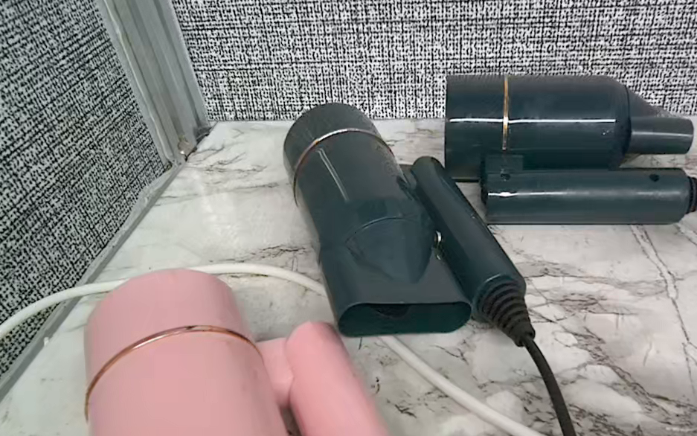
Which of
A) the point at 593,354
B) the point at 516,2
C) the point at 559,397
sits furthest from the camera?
the point at 516,2

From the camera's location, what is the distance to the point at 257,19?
489 millimetres

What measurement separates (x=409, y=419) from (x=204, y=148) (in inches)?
12.80

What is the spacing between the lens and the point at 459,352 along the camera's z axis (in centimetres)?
24.1

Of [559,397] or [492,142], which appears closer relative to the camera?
[559,397]

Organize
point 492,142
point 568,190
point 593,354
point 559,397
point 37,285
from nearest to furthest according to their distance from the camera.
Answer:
1. point 559,397
2. point 593,354
3. point 568,190
4. point 492,142
5. point 37,285

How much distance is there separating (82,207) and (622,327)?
0.418 meters

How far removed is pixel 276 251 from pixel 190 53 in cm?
26.6

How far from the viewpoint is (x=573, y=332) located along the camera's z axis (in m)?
0.239

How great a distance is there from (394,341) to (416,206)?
0.068m

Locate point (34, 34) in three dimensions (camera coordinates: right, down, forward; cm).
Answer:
(-22.9, -12.5, 41.4)

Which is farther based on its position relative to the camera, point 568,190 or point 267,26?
point 267,26

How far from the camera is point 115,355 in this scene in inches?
7.86

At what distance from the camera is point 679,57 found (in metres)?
0.426

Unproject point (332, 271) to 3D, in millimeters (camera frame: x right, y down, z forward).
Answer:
(-6, 26, 249)

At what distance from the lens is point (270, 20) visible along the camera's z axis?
48.8 cm

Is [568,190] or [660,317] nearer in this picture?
[660,317]

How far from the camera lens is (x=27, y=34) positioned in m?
0.409

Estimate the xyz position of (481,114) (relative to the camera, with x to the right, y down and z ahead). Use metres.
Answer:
(0.089, -0.062, 0.324)

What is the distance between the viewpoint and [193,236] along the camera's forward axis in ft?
1.207

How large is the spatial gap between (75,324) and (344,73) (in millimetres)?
309

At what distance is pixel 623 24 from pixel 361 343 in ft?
1.201

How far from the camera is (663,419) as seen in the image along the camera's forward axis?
195 millimetres
